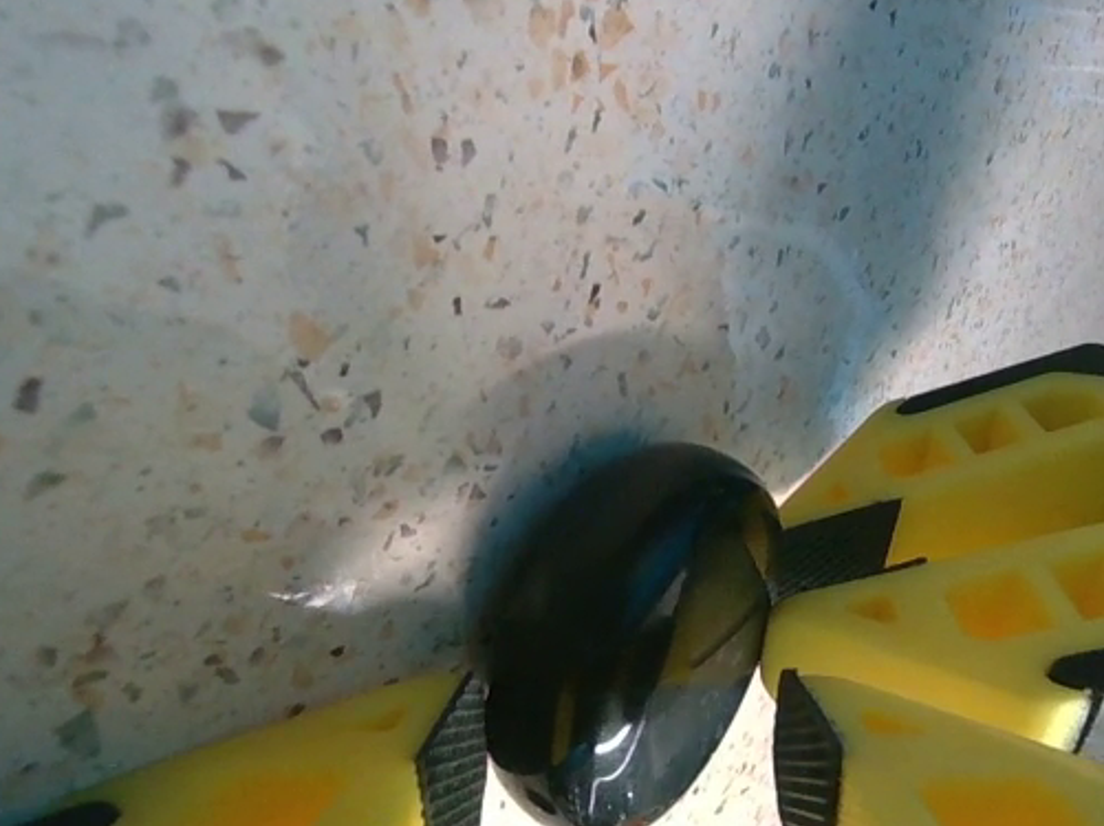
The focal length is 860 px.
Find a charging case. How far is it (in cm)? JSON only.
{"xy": [629, 635], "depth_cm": 8.8}
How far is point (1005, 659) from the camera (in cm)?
9.6
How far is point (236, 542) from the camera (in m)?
0.070
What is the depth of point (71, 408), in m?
0.057
